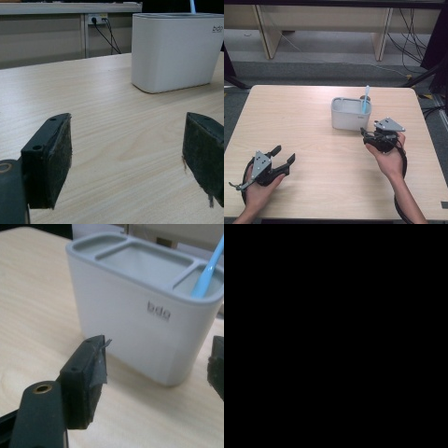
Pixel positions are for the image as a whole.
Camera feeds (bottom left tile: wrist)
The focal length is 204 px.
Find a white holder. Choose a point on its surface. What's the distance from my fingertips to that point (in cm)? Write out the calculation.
Where the fingertips would meet: pixel (155, 347), depth ≈ 11.2 cm
White holder: pixel (138, 326), depth ≈ 18.6 cm
Forward = object depth − fingertip depth = 18.6 − 11.2 = 7.4 cm
Right of the fingertips ≈ -1.0 cm
Down from the fingertips ≈ -1.5 cm
Total distance = √(forward² + right² + down²) = √(7.4² + (-1.0)² + (-1.5)²) = 7.6 cm
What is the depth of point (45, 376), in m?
0.215
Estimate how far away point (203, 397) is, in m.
0.215
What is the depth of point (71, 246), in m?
0.187
